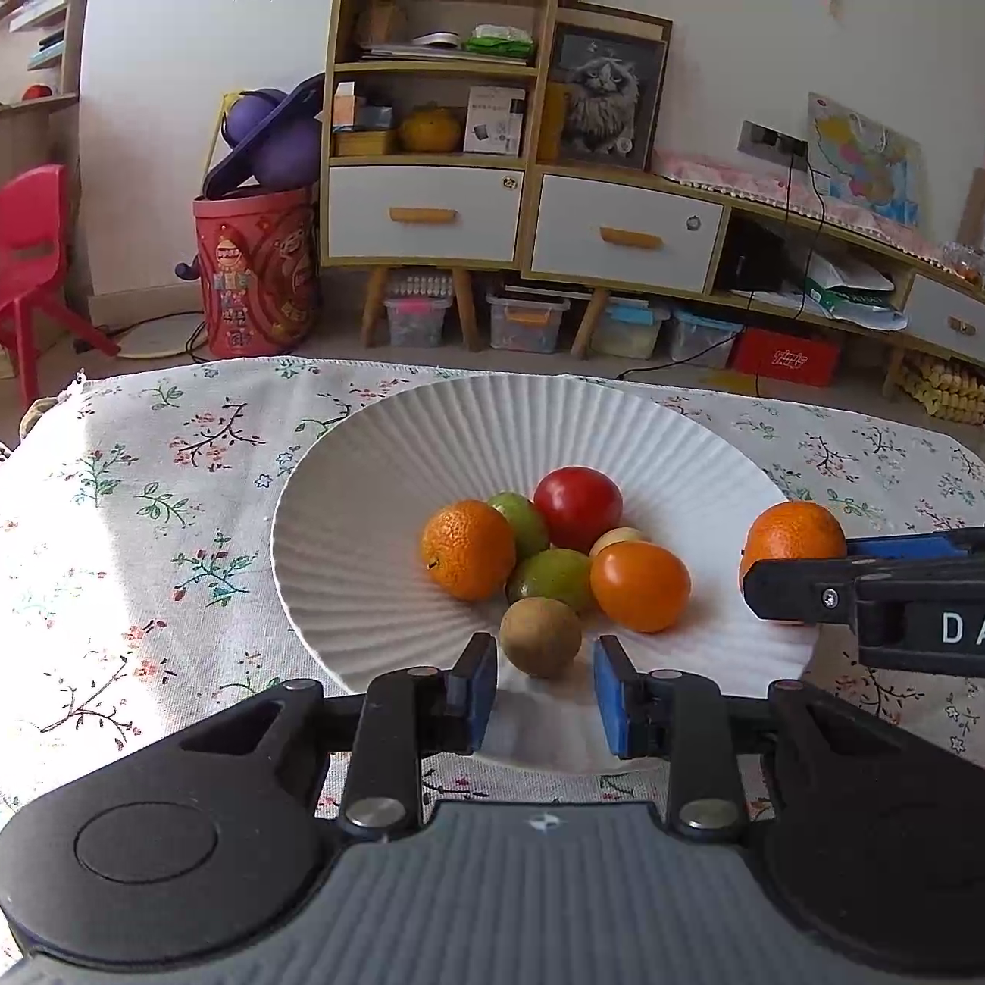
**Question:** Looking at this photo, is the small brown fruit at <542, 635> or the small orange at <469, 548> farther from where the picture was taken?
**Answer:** The small orange.

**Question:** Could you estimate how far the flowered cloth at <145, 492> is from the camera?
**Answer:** 23.2 centimeters.

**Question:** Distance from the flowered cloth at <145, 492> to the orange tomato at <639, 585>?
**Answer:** 23.8 centimeters.

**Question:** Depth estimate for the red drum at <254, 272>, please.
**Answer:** 91.8 centimeters.

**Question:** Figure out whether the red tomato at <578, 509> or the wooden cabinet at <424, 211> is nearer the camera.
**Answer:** The red tomato.

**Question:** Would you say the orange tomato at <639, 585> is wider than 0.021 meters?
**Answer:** Yes.

